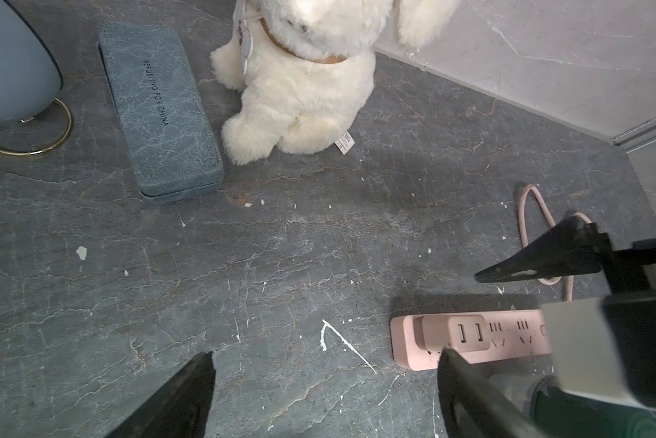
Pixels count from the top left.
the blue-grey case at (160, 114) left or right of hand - Left
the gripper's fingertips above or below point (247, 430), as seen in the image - Above
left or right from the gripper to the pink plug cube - Right
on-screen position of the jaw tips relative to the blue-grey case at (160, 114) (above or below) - Below
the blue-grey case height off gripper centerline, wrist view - 6.2 cm up
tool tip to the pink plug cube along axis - 8.5 cm
